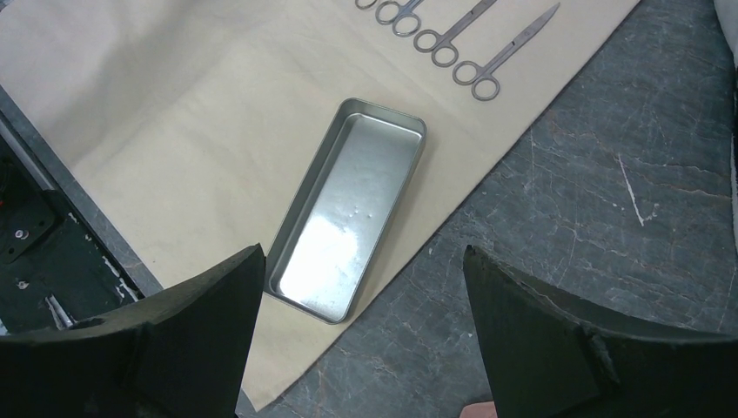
> I need the width of the tray. Answer in meters. Reply in plain English.
I'd estimate 0.091 m.
> how long the tray in real life
Answer in meters. Reply in plain English.
Somewhere around 0.208 m.
> Distance of the tray from the lens? Answer in meters. Reply in plain English.
0.374 m, roughly.
